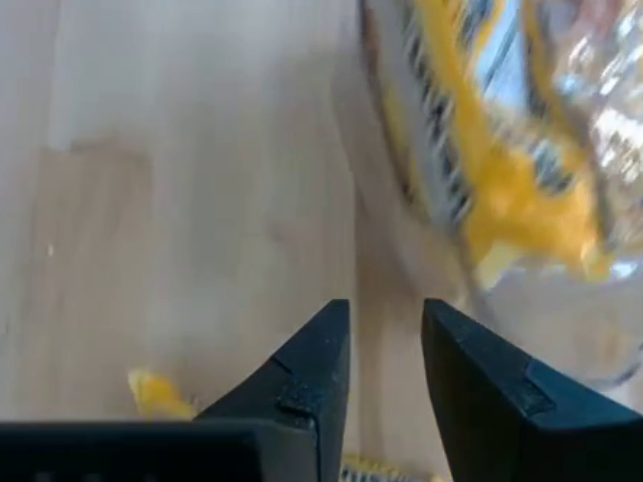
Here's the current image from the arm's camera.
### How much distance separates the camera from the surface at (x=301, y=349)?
7.9 cm.

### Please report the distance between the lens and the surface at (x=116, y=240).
19.4 cm.

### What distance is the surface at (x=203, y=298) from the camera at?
19.5 cm.

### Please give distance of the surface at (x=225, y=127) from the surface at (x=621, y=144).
16.9 cm.

